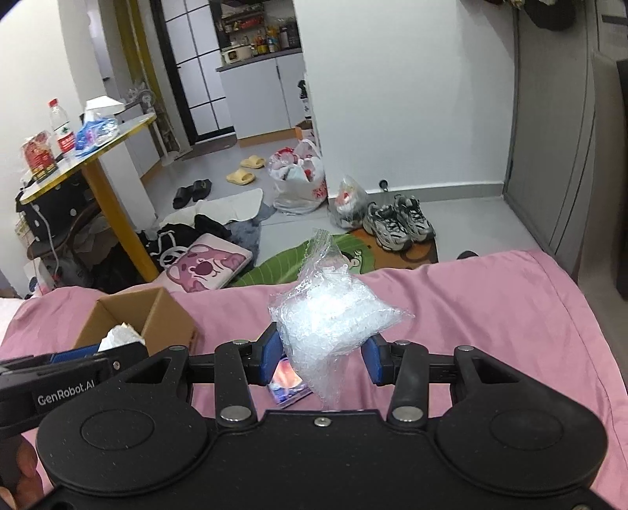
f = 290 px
Work out how far point x=502, y=172 is from the camera's viewpoint. (in meters) Roughly is fine. Answer: 1.2 metres
the depth at point x=477, y=90 (meters)? Roughly is fine. Answer: 1.0 metres
Along the optical axis, what's the offset from point x=395, y=216 to point x=142, y=190 (meters)? Roughly is fine. Answer: 0.4 metres
What distance is there between point x=502, y=172 and point x=398, y=162 (meters)? Roughly is fine. Answer: 0.6 metres
How much distance separates the camera from point x=190, y=104 (meters)? Roughly is fine. Answer: 2.5 metres
Can you measure point x=395, y=216 to point x=536, y=173 (meters)? Roughly is fine. Answer: 0.7 metres
is point x=536, y=173 closer than 0.6 metres to the camera
(Y/N) Answer: N
How far does point x=398, y=162 lie from the point of view of this shot (meters)? Roughly is fine. Answer: 1.2 metres
